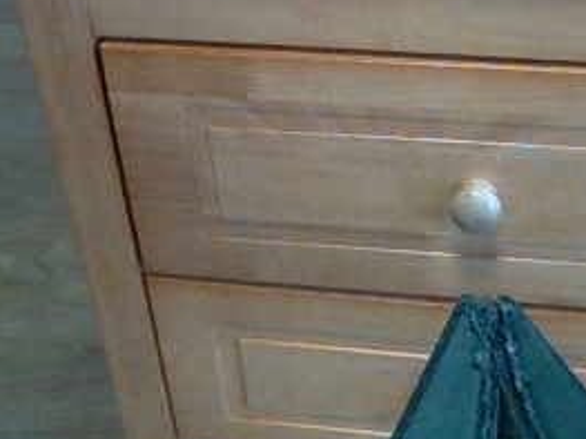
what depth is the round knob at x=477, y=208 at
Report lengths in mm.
About 426 mm
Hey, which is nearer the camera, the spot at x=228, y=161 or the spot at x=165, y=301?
The spot at x=228, y=161
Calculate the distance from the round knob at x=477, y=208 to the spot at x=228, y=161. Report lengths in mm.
About 130 mm
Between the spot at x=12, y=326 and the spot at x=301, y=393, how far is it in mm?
About 431 mm
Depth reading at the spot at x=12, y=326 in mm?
About 901 mm
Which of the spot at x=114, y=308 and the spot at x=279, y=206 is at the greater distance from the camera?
The spot at x=114, y=308
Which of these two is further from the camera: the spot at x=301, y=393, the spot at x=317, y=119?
The spot at x=301, y=393
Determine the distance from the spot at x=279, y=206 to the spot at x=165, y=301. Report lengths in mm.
About 108 mm
